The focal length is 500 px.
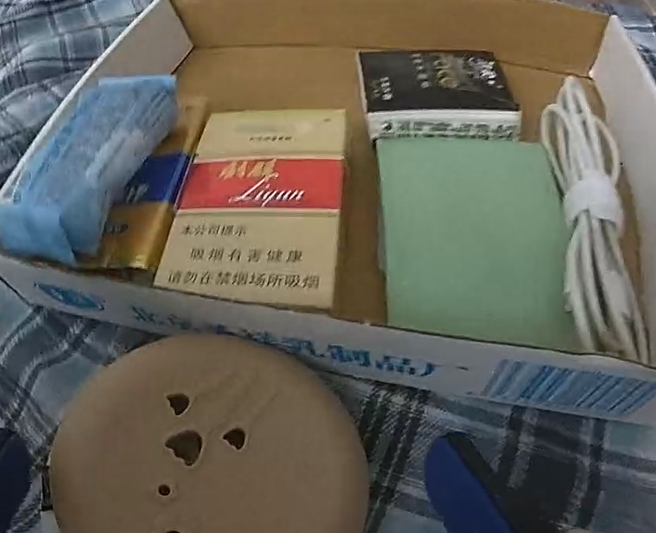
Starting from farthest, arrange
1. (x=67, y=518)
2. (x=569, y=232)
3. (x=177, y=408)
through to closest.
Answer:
(x=569, y=232) > (x=177, y=408) > (x=67, y=518)

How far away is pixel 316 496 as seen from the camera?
0.364 feet

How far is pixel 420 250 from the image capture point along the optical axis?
0.162 meters

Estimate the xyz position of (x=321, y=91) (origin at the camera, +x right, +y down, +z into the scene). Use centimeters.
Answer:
(-0.1, -8.3, 22.6)

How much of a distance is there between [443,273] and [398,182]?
4.0cm

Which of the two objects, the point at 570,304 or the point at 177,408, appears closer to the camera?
the point at 177,408

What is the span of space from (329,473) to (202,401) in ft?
0.122

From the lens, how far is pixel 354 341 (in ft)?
0.394

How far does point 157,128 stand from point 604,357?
160 mm

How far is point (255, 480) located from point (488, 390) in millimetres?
66

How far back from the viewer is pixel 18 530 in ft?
0.389

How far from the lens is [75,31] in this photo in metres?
0.289

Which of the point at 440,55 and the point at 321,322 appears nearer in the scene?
the point at 321,322

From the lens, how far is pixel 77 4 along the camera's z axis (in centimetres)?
30.4

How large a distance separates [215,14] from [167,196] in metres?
0.138

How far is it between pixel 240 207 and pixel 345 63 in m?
0.123

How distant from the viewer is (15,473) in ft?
0.271

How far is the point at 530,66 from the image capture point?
22.5 centimetres

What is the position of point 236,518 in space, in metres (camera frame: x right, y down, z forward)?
(-0.019, 0.059, 0.103)

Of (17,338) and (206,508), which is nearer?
(206,508)

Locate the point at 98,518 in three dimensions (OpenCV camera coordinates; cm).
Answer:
(-5.1, 5.9, 9.4)

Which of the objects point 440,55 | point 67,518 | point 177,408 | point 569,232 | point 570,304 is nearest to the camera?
point 67,518

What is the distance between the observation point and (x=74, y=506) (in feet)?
0.309
